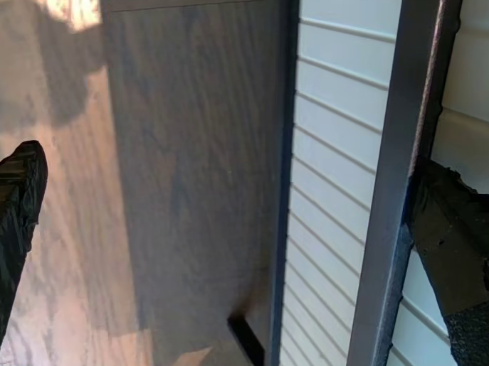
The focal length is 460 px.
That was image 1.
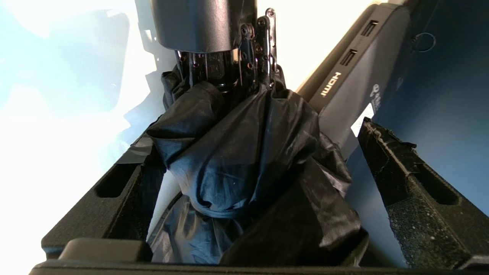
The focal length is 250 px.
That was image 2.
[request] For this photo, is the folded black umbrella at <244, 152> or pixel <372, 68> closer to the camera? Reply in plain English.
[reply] In the comparison between the folded black umbrella at <244, 152> and pixel <372, 68>, the closer to the camera is the folded black umbrella at <244, 152>.
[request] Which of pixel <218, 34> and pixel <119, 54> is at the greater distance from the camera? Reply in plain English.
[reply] Depth comparison of pixel <218, 34> and pixel <119, 54>: the farther is pixel <119, 54>.
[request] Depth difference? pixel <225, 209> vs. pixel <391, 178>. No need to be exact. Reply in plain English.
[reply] Taking pixel <391, 178> as the reference, pixel <225, 209> is farther away by 1 inch.
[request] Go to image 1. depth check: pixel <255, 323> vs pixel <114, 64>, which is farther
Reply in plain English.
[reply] Given pixel <255, 323> and pixel <114, 64>, the farther one from the lens is pixel <255, 323>.
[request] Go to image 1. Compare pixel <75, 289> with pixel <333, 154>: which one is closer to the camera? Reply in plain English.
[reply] From the camera's viewpoint, the closer of pixel <75, 289> and pixel <333, 154> is pixel <333, 154>.
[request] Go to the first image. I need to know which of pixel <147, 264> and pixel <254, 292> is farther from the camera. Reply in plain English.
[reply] Of the pair pixel <147, 264> and pixel <254, 292>, the one farther out is pixel <254, 292>.
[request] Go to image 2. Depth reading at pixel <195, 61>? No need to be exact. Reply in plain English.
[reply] Pixel <195, 61> has a depth from the camera of 4 inches.
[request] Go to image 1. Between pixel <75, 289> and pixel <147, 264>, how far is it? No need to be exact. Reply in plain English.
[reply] Straight-line distance, pixel <147, 264> to pixel <75, 289>: 3 inches.
